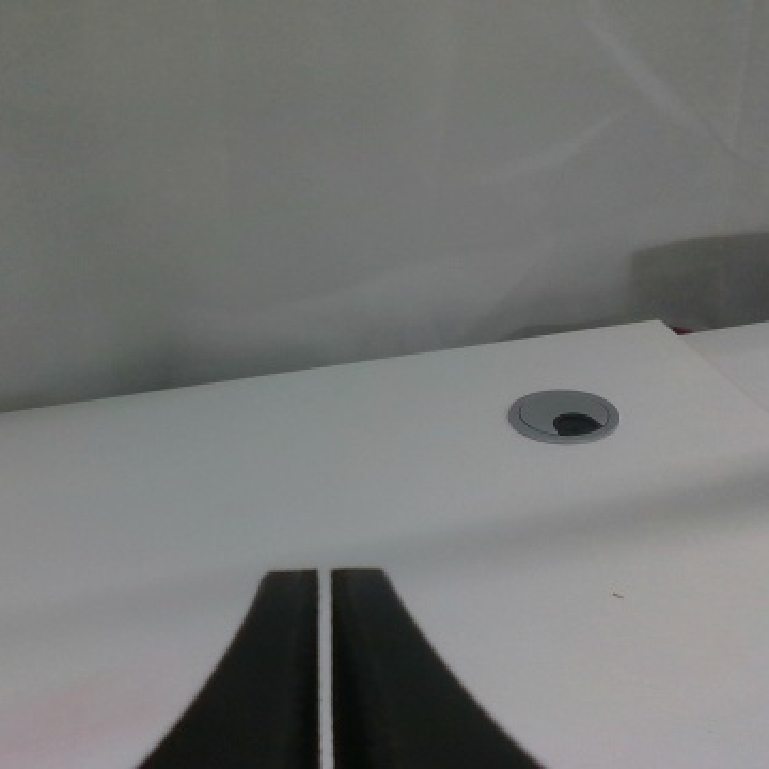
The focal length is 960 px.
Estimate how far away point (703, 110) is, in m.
0.616
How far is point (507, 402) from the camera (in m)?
0.542
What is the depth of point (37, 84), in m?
0.512
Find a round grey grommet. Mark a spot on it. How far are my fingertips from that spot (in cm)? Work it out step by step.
Where the fingertips would meet: pixel (339, 650), depth ≈ 11.9 cm
Round grey grommet: pixel (556, 415), depth ≈ 52.3 cm
Ahead = object depth - fingertip depth = 52.3 - 11.9 = 40.4 cm
Right of the fingertips ≈ 14.2 cm
Down from the fingertips ≈ -1.8 cm
Straight-line distance = √(ahead² + right² + down²) = √(40.4² + 14.2² + (-1.8)²) = 42.9 cm
